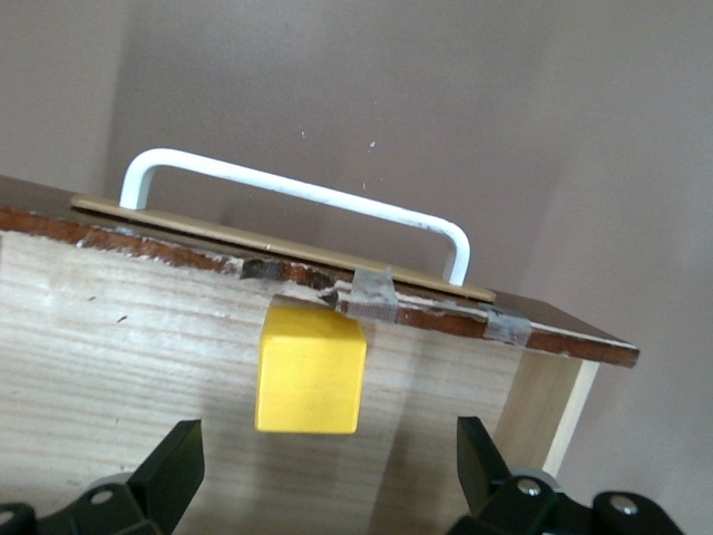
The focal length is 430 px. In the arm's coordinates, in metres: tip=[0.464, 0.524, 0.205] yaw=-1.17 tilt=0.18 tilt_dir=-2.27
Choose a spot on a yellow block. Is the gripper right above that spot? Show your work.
Yellow block: at (313, 350)
Where the gripper would land: (328, 376)
Gap right in the image ≈ -0.006 m
Gap up in the image ≈ 0.013 m
Image right, in the arm's axes = (cos(yaw), sin(yaw)) = (cos(-1.17), sin(-1.17)) = (0.390, -0.921)
Image up, in the arm's axes = (-sin(yaw), cos(yaw)) = (0.921, 0.390)
Move = gap right × image right + gap up × image up = -0.006 × (0.390, -0.921) + 0.013 × (0.921, 0.390) = (0.010, 0.011) m
New position = tip + move = (0.464, 0.524) + (0.010, 0.011) = (0.474, 0.535) m
Length of the move = √(0.010² + 0.011²) = 0.015 m
Lined up (within 0.02 m)? 0.015 < 0.02, so yes
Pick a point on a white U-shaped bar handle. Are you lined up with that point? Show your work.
White U-shaped bar handle: at (139, 173)
Where the gripper would land: (328, 376)
Gap right in the image ≈ -0.080 m
Gap up in the image ≈ 0.093 m
Image right, in the arm's axes = (cos(yaw), sin(yaw)) = (cos(-1.17), sin(-1.17)) = (0.390, -0.921)
Image up, in the arm's axes = (-sin(yaw), cos(yaw)) = (0.921, 0.390)
Move = gap right × image right + gap up × image up = -0.080 × (0.390, -0.921) + 0.093 × (0.921, 0.390) = (0.054, 0.110) m
New position = tip + move = (0.464, 0.524) + (0.054, 0.110) = (0.518, 0.634) m
Length of the move = √(0.054² + 0.110²) = 0.123 m
Lined up (within 0.02 m)? 0.123 ≥ 0.02, so no
